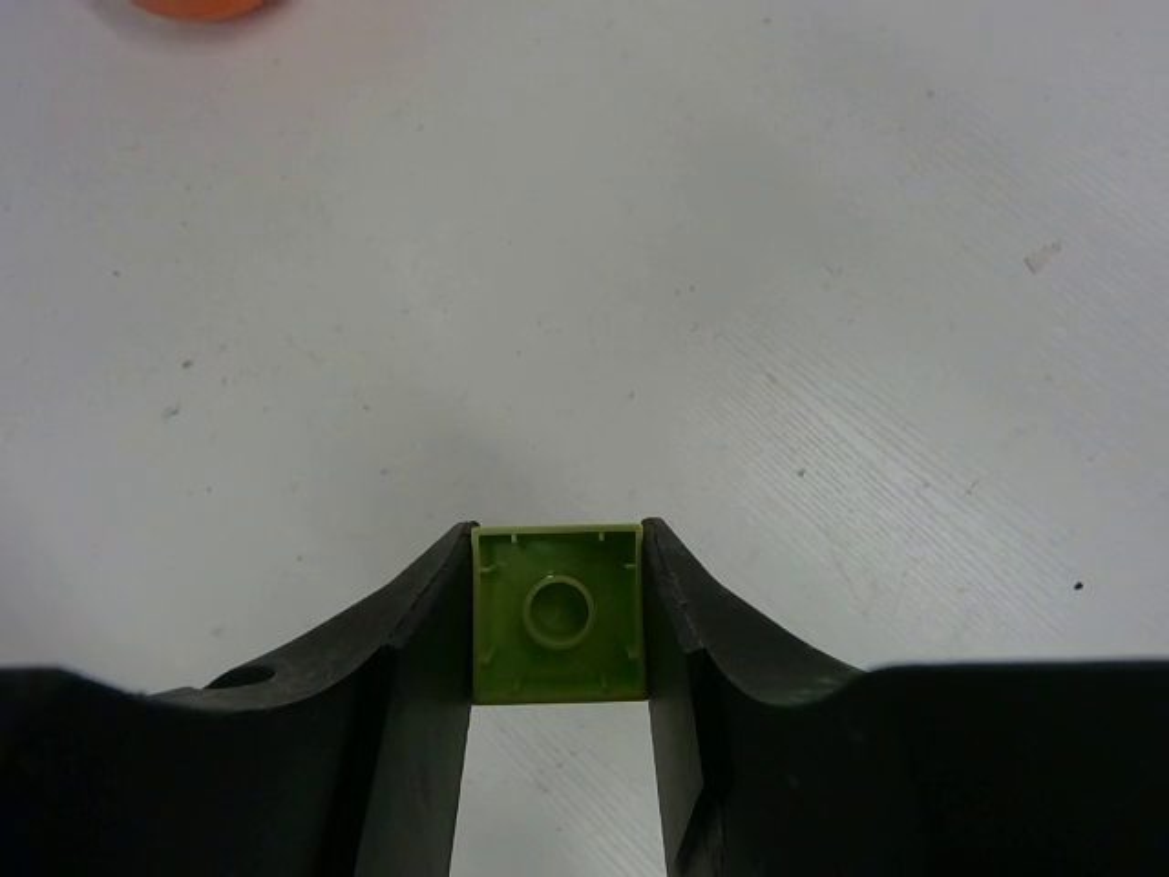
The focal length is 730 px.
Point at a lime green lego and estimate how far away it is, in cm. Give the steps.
Position in the image: (558, 589)
Edges: (555, 528), (560, 699)
Size in the image = √((560 − 555)² + (699 − 528)²) = 171 px
Real size ≈ 3.0 cm
Depth = focal length × real size / size in the image = 730 × 3.0 / 171 = 12.8 cm
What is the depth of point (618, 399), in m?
0.350
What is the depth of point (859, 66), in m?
0.343
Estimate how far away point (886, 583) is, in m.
0.327
